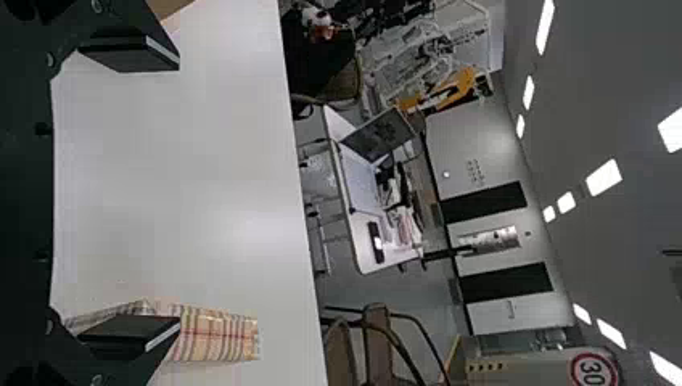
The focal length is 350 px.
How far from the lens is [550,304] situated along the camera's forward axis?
8282mm

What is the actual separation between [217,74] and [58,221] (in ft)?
1.009

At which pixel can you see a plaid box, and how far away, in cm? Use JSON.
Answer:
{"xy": [217, 333], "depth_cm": 22.3}

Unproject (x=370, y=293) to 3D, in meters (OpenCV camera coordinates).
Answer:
(0.230, 0.972, 3.322)

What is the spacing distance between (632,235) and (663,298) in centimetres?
72.7

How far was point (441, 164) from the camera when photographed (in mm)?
8744

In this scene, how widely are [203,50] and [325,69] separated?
38.81 inches

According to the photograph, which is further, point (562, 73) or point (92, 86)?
point (562, 73)

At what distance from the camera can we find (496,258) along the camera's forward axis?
28.572 feet

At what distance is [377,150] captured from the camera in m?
1.399

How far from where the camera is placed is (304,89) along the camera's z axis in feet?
4.786

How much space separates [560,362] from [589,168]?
3.964 meters

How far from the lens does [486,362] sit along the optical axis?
7.004m

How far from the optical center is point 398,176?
1.513 meters

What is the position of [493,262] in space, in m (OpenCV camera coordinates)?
(3.673, 1.797, 8.733)

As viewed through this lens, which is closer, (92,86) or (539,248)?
(92,86)

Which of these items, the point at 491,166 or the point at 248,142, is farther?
the point at 491,166

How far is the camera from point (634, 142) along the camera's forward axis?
3531mm
